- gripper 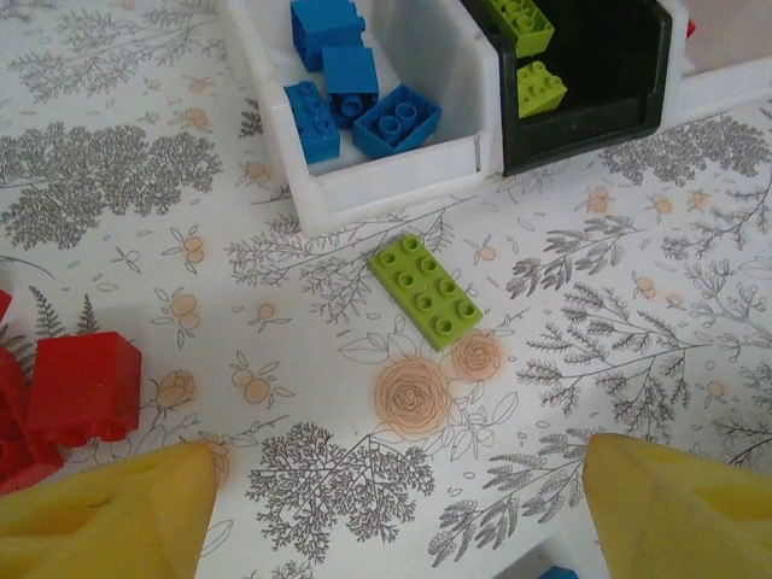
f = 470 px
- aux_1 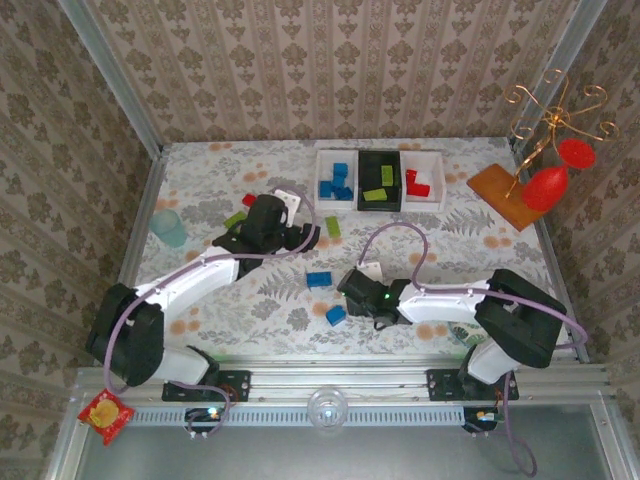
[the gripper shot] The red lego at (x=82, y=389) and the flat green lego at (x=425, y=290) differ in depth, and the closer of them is the red lego.
